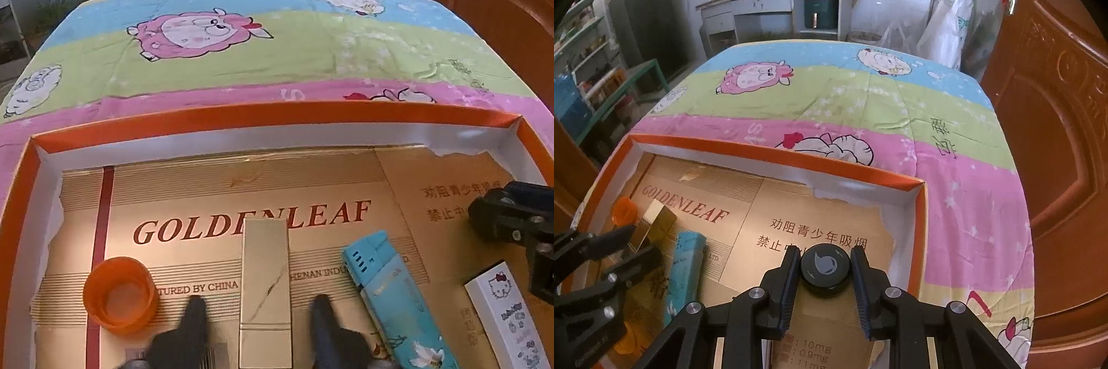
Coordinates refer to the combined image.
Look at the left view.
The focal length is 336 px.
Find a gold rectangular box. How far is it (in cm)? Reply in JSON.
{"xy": [265, 295], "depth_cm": 11.3}
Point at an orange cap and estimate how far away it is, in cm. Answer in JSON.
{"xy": [121, 295], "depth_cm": 12.8}
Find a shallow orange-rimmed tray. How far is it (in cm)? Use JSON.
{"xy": [9, 219], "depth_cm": 11.7}
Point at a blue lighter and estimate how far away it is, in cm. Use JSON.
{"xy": [402, 306], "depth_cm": 11.8}
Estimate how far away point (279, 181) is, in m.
0.17
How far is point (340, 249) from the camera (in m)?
0.14
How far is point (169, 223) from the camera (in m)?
0.15
